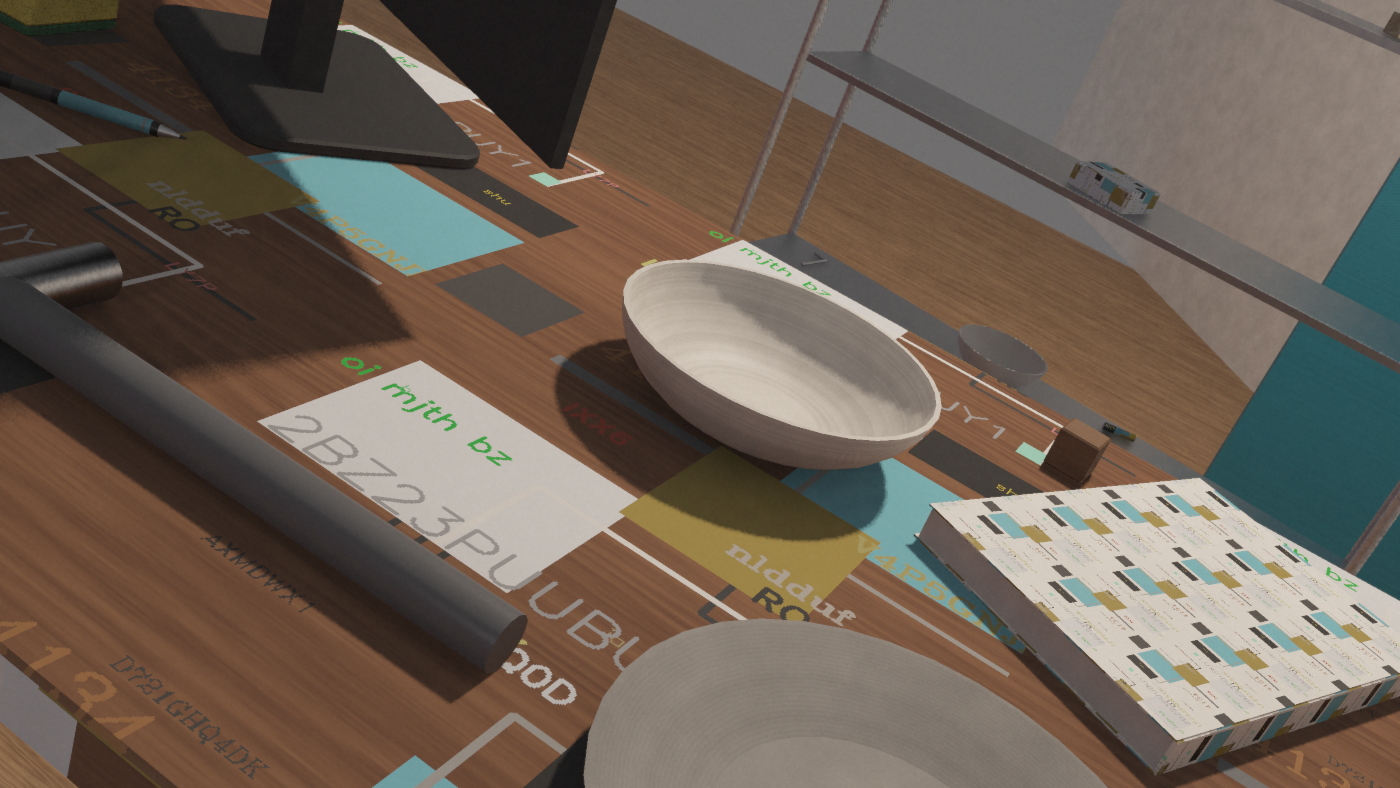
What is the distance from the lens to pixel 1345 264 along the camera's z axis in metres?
2.414

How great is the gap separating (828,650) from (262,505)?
22.9 cm

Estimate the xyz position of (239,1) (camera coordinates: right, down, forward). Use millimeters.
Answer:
(-354, -302, 1050)

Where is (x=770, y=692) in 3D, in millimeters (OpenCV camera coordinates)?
(27, 116, 528)

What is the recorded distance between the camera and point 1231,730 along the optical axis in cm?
60.8

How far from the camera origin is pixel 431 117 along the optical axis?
94.7 centimetres

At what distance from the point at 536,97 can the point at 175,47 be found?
0.339 m

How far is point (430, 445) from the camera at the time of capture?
24.16 inches

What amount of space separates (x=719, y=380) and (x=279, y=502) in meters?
0.306

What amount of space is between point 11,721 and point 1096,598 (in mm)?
470

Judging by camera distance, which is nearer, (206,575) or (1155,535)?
(206,575)

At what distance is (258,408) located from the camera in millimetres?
592

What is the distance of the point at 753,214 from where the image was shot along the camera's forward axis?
3937mm

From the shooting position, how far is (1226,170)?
4479mm

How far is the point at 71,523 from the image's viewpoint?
0.490 meters

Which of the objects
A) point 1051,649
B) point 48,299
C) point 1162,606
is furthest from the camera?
point 1162,606

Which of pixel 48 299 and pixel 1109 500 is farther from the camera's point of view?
pixel 1109 500
